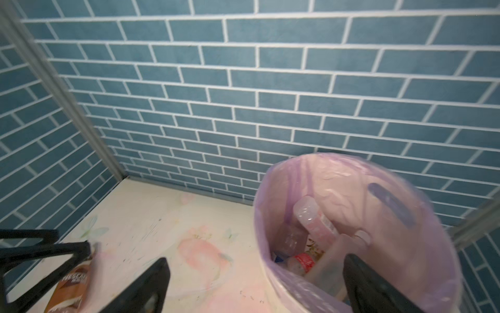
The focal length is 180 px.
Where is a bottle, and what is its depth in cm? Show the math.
Position in the image: (308, 213)
Opposite edges: (306, 229), (325, 215)
Span in pixels = sqrt((325 - 306)^2 + (229 - 215)^2) = 24 px
Physical span ≈ 5.0 cm
Distance from the camera = focal length * physical span / span in pixels = 180 * 5.0 / 24 = 37.5 cm
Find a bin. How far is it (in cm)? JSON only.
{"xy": [412, 254], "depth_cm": 28.0}
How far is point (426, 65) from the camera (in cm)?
29.4
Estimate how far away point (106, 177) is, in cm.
74.4
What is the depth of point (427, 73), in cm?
30.0
